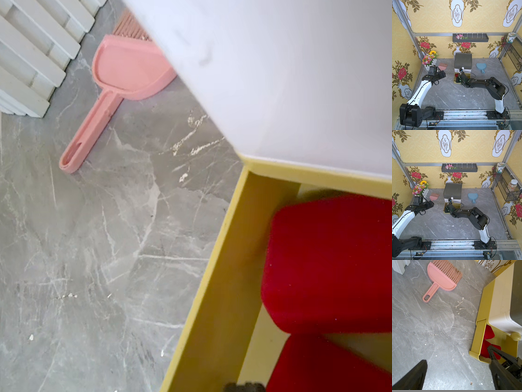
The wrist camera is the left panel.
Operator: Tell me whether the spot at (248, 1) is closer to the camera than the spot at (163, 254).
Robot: Yep
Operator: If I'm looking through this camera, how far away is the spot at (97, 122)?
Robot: 29.5 cm
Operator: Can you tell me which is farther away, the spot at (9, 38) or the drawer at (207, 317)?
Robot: The spot at (9, 38)
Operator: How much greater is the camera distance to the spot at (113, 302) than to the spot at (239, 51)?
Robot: 14.7 cm
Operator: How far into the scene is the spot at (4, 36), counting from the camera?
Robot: 34.3 cm
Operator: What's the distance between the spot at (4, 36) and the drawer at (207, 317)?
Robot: 34.5 cm
